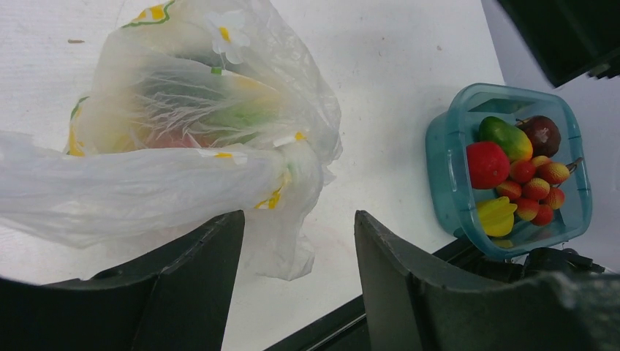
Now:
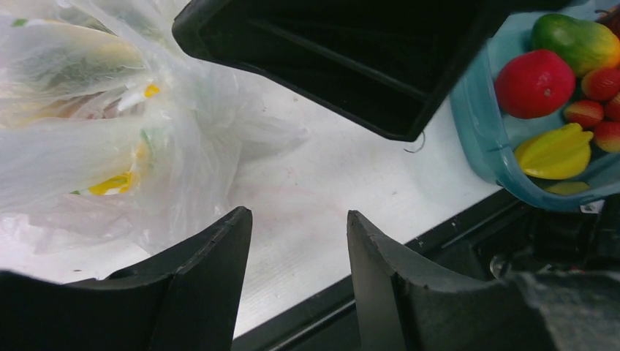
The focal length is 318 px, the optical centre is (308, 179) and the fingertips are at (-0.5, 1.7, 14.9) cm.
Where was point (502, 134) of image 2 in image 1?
[471, 198]
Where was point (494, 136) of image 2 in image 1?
[465, 199]
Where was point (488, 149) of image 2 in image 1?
[460, 209]
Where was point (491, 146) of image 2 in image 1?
[462, 207]
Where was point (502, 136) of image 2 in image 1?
[471, 200]
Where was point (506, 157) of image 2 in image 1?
[472, 214]
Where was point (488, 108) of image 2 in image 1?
[462, 176]
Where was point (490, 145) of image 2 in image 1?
[462, 207]
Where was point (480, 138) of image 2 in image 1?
[455, 200]
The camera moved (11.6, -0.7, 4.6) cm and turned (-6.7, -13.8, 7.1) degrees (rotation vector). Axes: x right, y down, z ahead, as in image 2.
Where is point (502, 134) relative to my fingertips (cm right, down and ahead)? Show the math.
In image 1: (471, 198)
Lens distortion: small
With the camera's turn undone = (471, 198) rotated by (6.7, 13.8, -7.1) degrees = (584, 131)
Shift in x = 584 − 502 = 82 px
Pixels from centre = 584 − 308 = 276 px
Depth = (focal length × move right − pixels from centre × move ahead) ÷ shift = (318 × 11.6 − 276 × 4.6) ÷ 82 = (3688.8 − 1269.6) ÷ 82 = 2419.2 ÷ 82 = 29.5 cm
Right of the camera ≈ 18.3 cm
Down from the camera ≈ -4.3 cm
From the fingertips = (right, down, depth) − fingertips = (18.3, -4.3, 29.5) − (-0.5, 1.7, 14.9) = (18.8, -6.0, 14.6) cm
Is that point where the fingertips would close? no
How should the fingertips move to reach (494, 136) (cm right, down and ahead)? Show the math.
In image 1: (465, 199)
Lens distortion: small
With the camera's turn undone = (465, 199) rotated by (6.7, 13.8, -7.1) degrees = (575, 134)
Shift in x = 575 − 494 = 81 px
Pixels from centre = 575 − 308 = 267 px
Depth = (focal length × move right − pixels from centre × move ahead) ÷ shift = (318 × 11.6 − 267 × 4.6) ÷ 81 = (3688.8 − 1228.2) ÷ 81 = 2460.6 ÷ 81 = 30.4 cm
Right of the camera ≈ 18.1 cm
Down from the camera ≈ -4.2 cm
From the fingertips = (right, down, depth) − fingertips = (18.1, -4.2, 30.4) − (-0.5, 1.7, 14.9) = (18.6, -5.9, 15.5) cm
Is that point where the fingertips would close? no
